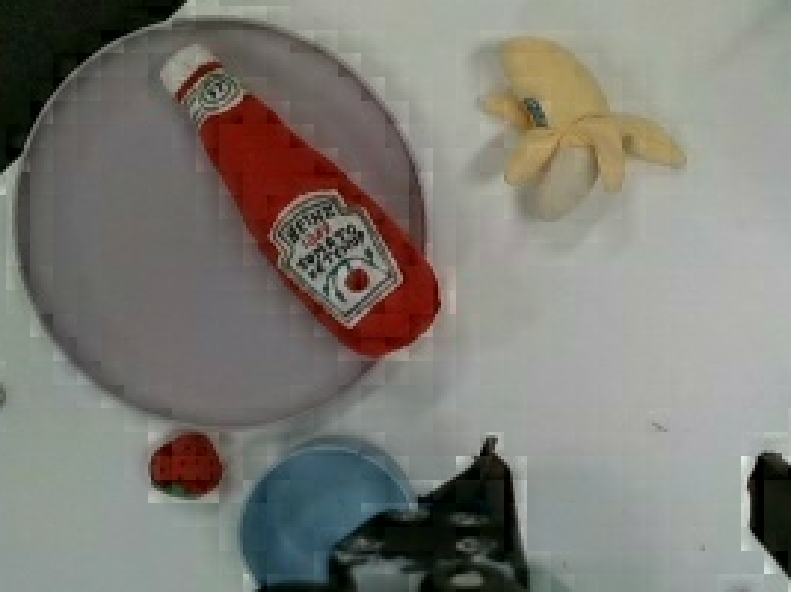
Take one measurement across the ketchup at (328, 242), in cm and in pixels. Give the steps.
Physical span ≈ 22.1 cm
Endpoints: (160, 74), (420, 334)
Span in the image = √((420 − 160)² + (334 − 74)²) = 368 px
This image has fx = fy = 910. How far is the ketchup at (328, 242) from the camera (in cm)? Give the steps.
Depth = focal length × physical span / span in the image = 910 × 22.1 / 368 = 54.6 cm
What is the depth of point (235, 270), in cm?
56.5
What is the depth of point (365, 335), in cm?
51.4
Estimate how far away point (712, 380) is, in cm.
58.1
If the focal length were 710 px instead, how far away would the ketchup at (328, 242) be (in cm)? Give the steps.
Depth = focal length × physical span / span in the image = 710 × 22.1 / 368 = 42.6 cm
